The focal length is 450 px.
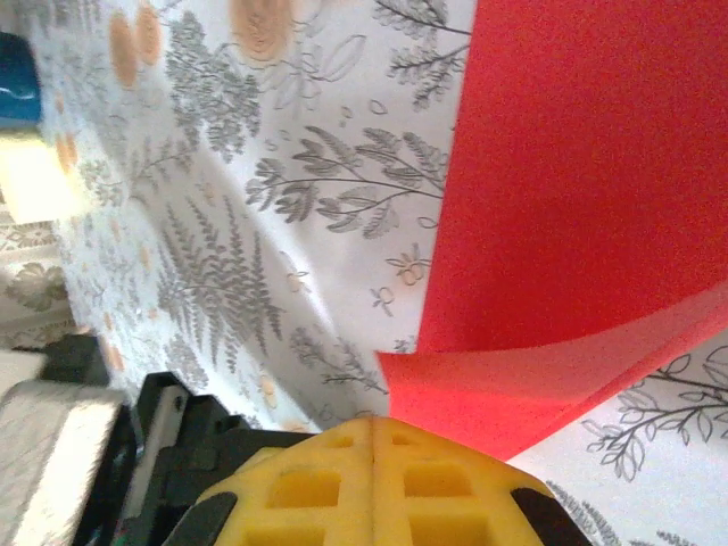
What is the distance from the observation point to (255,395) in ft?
0.763

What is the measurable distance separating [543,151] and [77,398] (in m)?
0.113

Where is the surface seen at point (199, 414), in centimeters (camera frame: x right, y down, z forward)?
(-6.9, 5.8, 18.1)

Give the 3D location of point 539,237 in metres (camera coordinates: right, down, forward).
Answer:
(0.039, -0.008, 0.101)

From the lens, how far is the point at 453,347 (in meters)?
0.127

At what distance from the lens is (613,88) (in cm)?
8.5

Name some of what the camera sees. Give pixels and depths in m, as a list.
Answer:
- paper (592, 147): 0.089 m

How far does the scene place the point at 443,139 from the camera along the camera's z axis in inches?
4.58

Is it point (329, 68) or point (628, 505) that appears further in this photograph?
point (329, 68)

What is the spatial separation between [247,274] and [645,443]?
16.7 centimetres

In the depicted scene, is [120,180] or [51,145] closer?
[120,180]

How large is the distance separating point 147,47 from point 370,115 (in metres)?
0.168

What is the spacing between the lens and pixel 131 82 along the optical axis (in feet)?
0.842

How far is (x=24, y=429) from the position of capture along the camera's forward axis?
0.086m

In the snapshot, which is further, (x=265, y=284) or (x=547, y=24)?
(x=265, y=284)

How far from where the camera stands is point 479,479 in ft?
0.218

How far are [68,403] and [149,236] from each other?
0.224 meters

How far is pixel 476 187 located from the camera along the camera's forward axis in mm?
111
